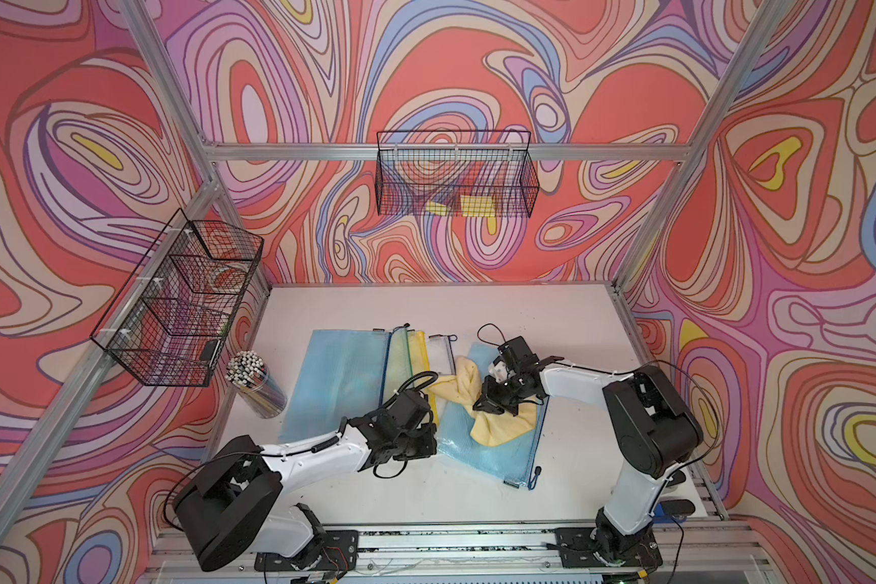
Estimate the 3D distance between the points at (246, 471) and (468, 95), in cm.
86.7
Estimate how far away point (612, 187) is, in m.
1.015
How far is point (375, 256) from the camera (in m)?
1.187
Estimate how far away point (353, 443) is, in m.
0.575
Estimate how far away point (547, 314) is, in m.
1.158
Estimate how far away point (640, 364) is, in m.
1.045
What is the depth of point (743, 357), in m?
0.783
